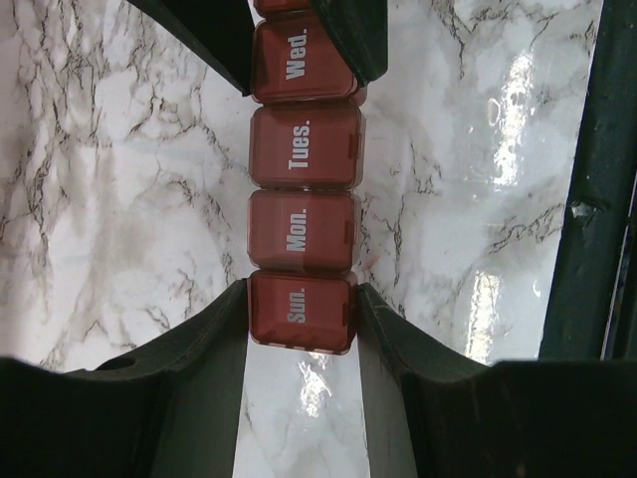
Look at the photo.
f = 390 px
the containers @ (304, 159) depth estimate ... 13.2 cm
measured depth of the surface at (430, 101) ... 20.4 cm
distance from the surface at (313, 358) to the containers @ (304, 159) ... 12.3 cm
the surface at (313, 358) distance from viewpoint ... 21.5 cm
the surface at (255, 143) / the surface at (428, 42) distance ... 12.5 cm
the surface at (32, 205) z distance from camera ... 24.8 cm
the surface at (255, 143)/the surface at (482, 319) closer to camera ... the surface at (255, 143)
